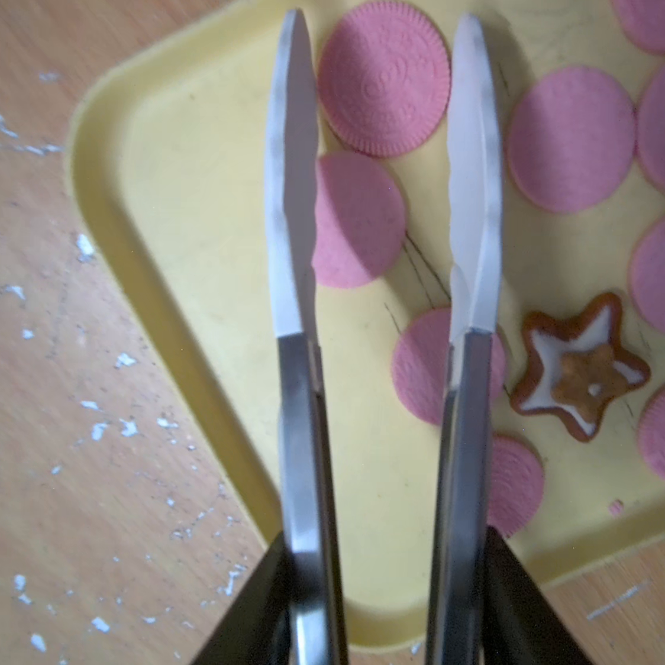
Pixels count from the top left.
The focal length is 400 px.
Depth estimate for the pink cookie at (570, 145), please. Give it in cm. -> 13.5 cm
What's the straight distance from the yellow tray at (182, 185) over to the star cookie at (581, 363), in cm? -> 14.7 cm
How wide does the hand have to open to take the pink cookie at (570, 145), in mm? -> 44 mm
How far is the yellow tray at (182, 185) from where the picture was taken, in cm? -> 13.6 cm
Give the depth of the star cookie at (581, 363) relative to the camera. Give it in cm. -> 13.5 cm
